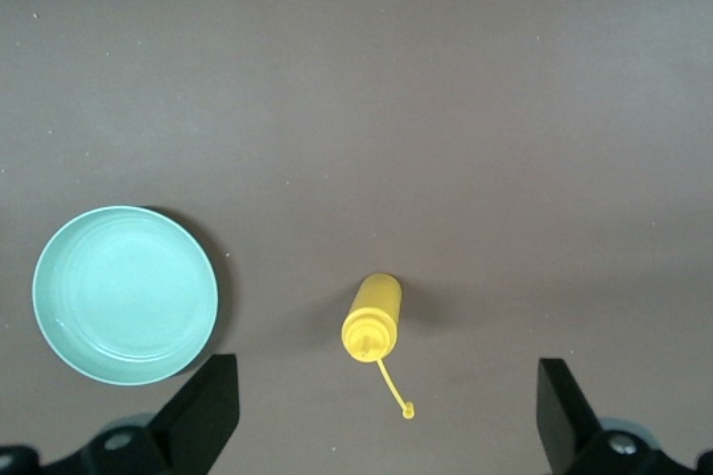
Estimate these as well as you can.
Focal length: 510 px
[request] Is the pale mint-green plate located at (124,285) narrow enough for the robot's fingers, which open to 10 centimetres?
[reply] no
[request] Left or right: which way does the yellow squeeze bottle travel to reach the pale mint-green plate located at (124,285) in this shot?
[reply] left
